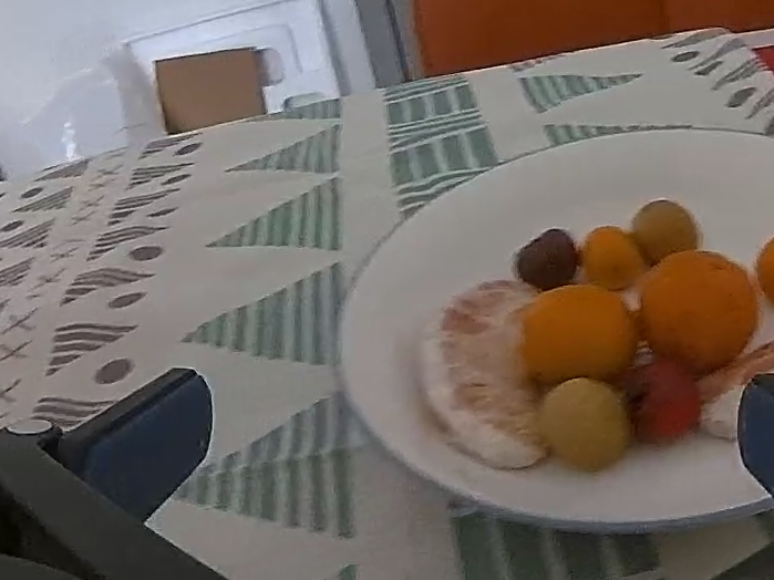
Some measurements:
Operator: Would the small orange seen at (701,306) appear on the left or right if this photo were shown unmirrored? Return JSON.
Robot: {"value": "right"}
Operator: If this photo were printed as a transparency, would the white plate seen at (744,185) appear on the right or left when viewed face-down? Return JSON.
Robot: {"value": "left"}
